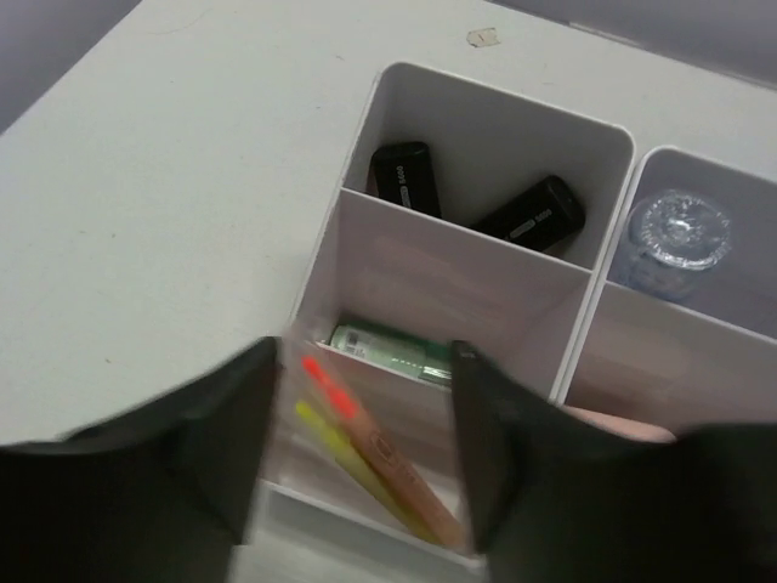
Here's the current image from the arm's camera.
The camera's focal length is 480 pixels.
Should you shift left or right to be lined up with the yellow pen near column 330, row 436?
Left!
